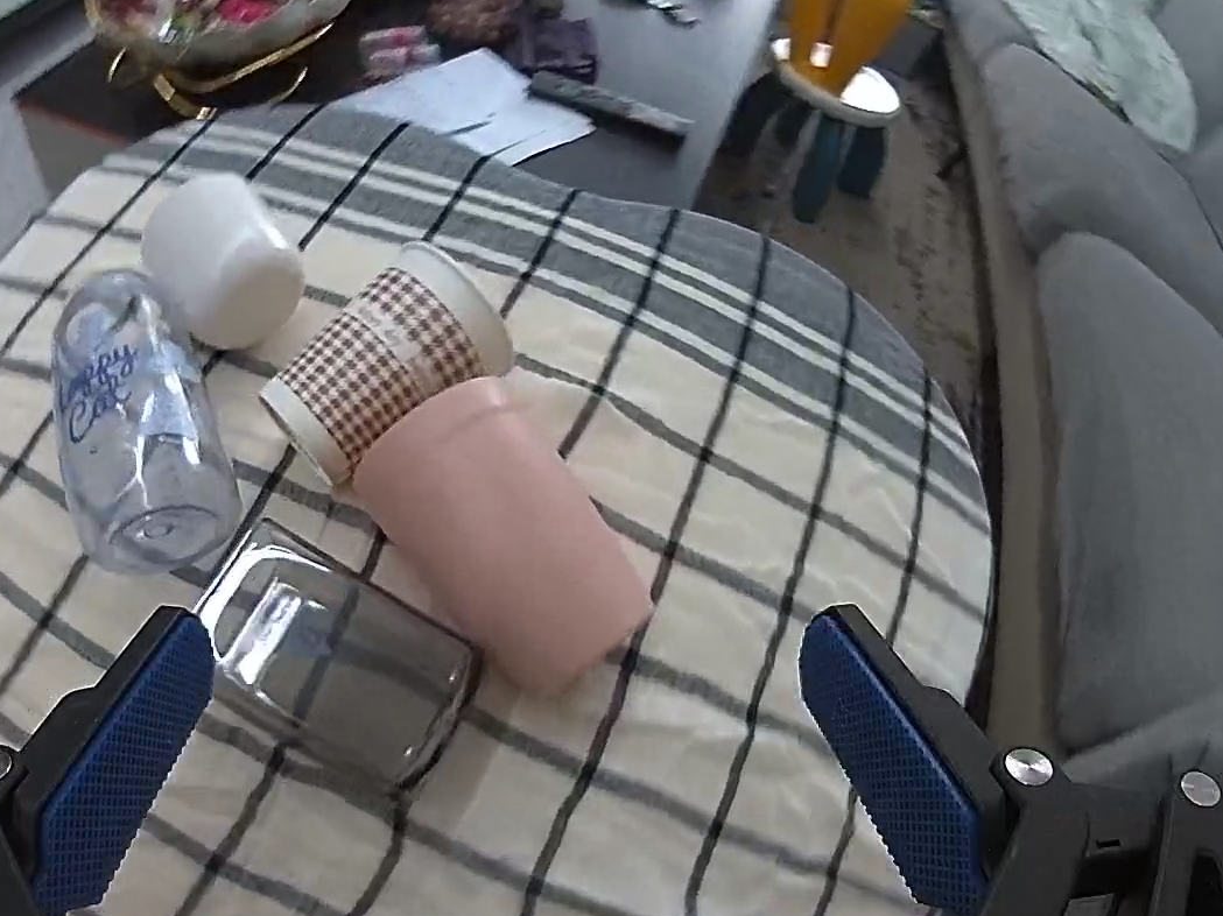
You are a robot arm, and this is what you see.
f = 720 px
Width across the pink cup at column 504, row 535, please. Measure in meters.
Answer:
0.065m
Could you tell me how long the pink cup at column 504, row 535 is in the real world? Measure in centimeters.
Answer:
10.6cm
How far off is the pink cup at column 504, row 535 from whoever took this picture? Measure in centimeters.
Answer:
23.9cm
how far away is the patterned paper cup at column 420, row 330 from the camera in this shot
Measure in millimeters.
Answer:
284mm
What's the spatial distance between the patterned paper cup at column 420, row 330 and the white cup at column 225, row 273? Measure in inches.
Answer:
3.8in
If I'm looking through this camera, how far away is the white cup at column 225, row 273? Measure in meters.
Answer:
0.299m
